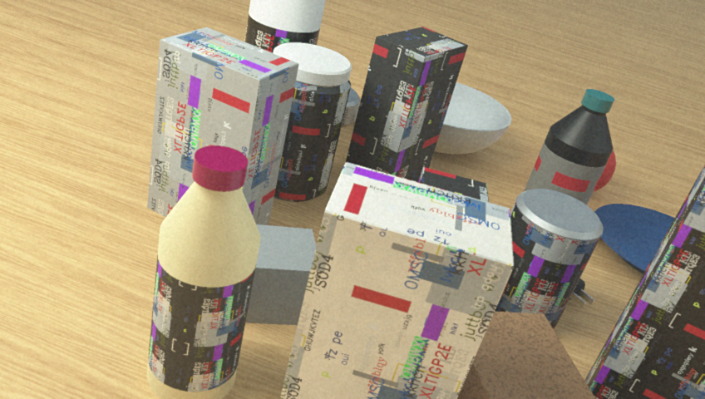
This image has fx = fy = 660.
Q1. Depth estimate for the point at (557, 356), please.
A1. 464 mm.

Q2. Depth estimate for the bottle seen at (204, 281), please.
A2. 381 mm.

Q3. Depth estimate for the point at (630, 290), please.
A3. 678 mm.

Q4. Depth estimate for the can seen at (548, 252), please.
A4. 531 mm.

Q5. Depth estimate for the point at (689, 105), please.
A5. 1318 mm.

